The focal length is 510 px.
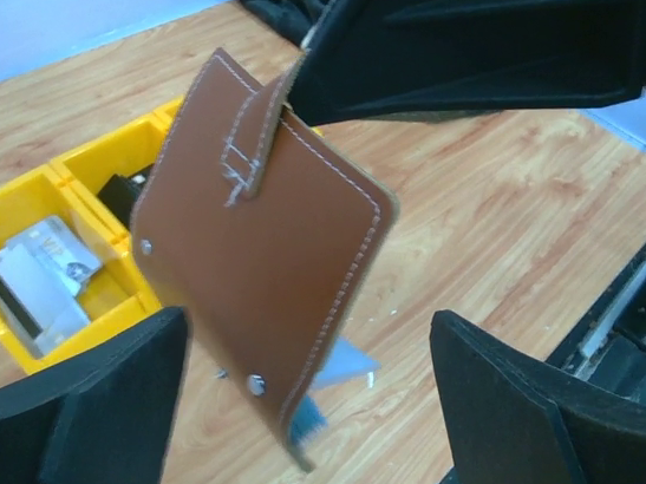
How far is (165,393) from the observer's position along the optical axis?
0.132 meters

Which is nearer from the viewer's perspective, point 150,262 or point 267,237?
point 267,237

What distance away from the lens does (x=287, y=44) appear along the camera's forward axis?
2.572 feet

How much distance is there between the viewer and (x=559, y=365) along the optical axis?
1.696 ft

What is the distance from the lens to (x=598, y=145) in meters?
0.739

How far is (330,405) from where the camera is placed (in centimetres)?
46.0

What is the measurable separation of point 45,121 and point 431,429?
56.8cm

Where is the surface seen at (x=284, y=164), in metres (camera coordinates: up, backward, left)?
(0.020, -0.134, 0.010)

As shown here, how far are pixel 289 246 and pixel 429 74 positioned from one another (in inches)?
2.14

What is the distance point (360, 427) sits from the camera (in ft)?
1.482

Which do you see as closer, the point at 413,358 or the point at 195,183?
the point at 195,183

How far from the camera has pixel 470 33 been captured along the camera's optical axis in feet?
0.368

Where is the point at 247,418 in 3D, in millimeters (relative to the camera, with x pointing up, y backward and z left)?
(-155, -442, 67)

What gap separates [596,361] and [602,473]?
53.5 cm

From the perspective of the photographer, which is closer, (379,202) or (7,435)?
(7,435)

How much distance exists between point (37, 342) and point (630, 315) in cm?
60.0

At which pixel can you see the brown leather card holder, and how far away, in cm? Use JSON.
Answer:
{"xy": [269, 247], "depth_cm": 14.1}

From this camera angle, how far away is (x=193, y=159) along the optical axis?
0.542 ft
